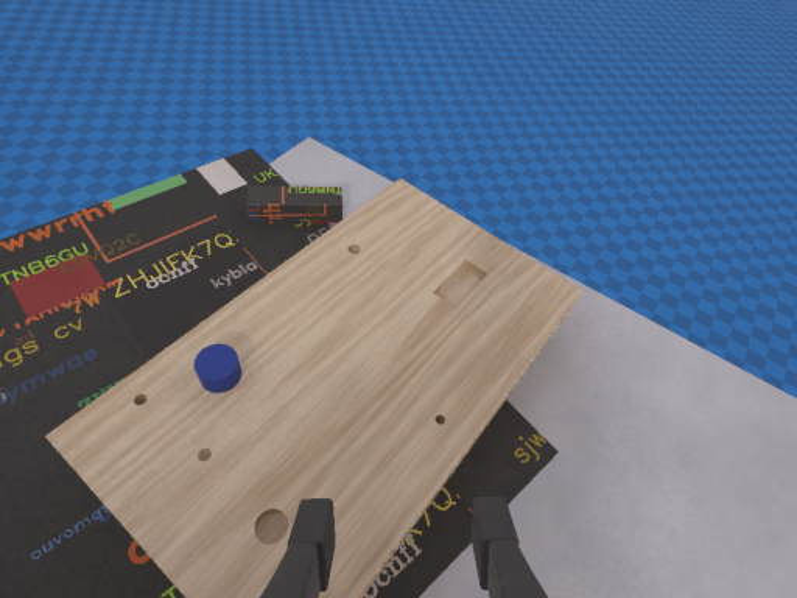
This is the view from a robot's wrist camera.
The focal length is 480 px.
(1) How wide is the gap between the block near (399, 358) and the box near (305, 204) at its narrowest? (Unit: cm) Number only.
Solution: 2.6
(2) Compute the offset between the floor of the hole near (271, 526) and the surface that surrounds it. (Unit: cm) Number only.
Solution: 0.7
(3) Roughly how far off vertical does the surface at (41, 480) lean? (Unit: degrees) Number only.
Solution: 90
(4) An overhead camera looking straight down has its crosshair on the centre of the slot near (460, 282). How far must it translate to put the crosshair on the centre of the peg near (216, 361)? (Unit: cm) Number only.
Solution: 12.3
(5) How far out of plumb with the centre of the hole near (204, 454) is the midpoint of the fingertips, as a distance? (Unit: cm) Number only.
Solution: 7.7
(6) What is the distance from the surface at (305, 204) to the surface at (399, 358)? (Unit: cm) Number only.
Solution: 13.7
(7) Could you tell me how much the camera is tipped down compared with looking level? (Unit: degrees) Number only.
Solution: 52
